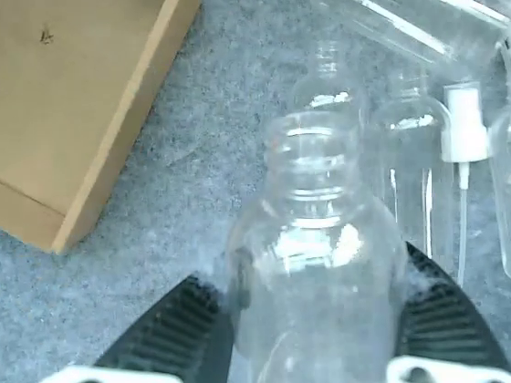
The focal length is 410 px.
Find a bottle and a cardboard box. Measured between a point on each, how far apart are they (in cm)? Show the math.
Bottle: pixel (411, 121), depth ≈ 22.9 cm
Cardboard box: pixel (77, 53), depth ≈ 22.7 cm
Gap in the image plane ≈ 18.8 cm
Depth gap = 22.9 − 22.7 = 0.2 cm
Straight-line distance = √(gap in the image plane² + depth gap²) = √(18.8² + 0.2²) = 18.8 cm
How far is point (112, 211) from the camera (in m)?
0.249
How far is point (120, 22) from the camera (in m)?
0.222
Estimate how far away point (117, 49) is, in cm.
22.6
